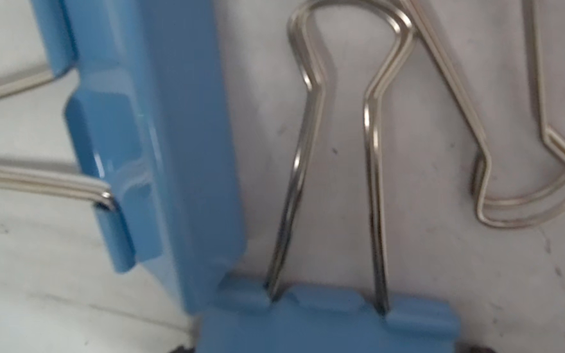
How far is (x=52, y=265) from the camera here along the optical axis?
0.100 m

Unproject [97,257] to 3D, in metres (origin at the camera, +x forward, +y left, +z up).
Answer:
(0.097, 0.037, -0.015)

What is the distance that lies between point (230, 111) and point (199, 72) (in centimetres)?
1.1

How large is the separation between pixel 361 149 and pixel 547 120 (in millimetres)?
33

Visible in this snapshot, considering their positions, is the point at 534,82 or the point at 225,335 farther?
the point at 225,335

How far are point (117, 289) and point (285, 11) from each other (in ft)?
0.216

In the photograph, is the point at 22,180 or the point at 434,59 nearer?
the point at 434,59

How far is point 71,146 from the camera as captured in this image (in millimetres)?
82

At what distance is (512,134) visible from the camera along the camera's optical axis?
0.238 feet

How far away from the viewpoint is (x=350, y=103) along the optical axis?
2.96 inches

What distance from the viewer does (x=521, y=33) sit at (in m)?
0.066

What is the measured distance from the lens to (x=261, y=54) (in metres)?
0.074

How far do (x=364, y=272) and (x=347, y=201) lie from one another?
0.015 meters

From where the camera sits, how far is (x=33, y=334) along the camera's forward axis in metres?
0.108

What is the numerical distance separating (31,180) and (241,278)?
0.147 feet

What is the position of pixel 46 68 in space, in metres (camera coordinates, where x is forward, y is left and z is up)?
(0.082, 0.042, 0.019)

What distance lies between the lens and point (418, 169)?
0.078m

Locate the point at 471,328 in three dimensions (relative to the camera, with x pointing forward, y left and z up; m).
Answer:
(0.090, -0.040, -0.030)

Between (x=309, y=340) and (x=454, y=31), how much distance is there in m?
0.060

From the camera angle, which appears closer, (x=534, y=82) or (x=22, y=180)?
(x=534, y=82)

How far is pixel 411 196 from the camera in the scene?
81mm
